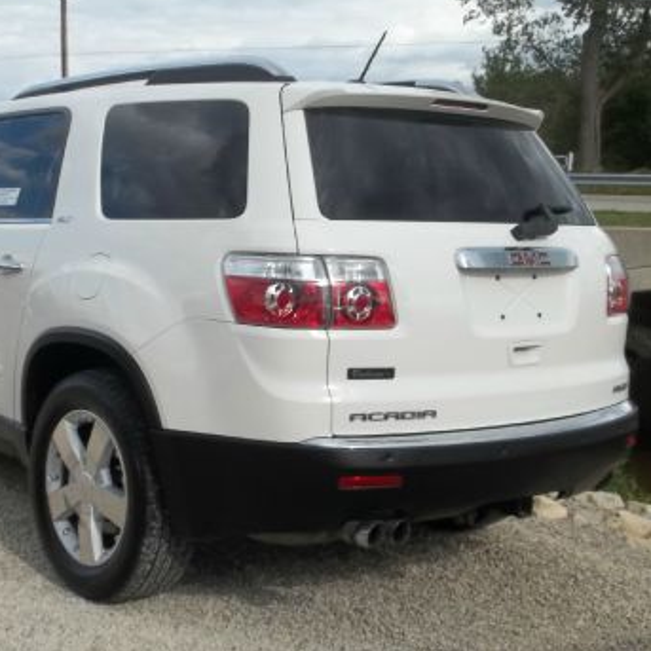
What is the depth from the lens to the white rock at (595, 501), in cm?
598.0
